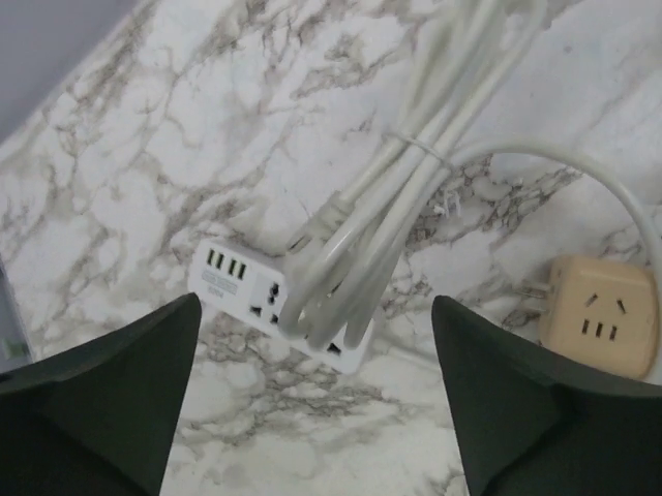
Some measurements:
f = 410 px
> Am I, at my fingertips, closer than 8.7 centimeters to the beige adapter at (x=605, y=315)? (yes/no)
No
